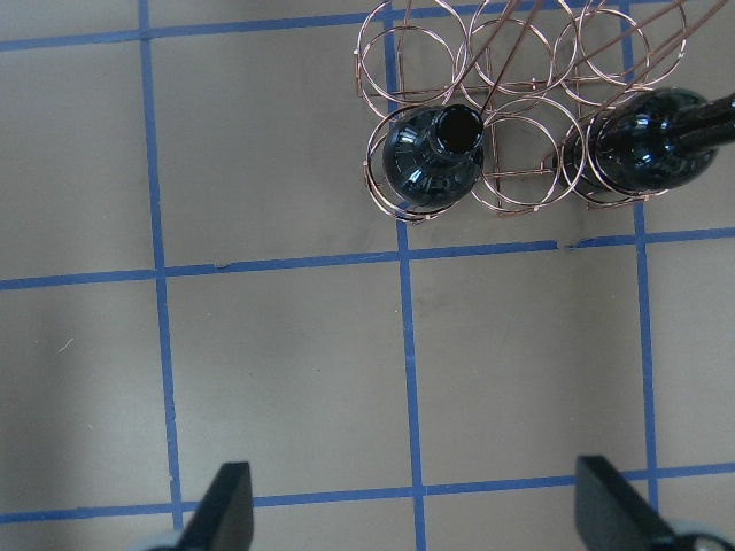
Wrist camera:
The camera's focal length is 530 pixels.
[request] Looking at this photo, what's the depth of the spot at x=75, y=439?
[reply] Approximately 21.1 inches.
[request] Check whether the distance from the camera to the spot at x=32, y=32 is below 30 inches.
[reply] Yes.
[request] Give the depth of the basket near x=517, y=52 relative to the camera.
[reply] Approximately 20.8 inches.
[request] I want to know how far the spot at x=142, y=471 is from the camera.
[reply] Approximately 21.2 inches.
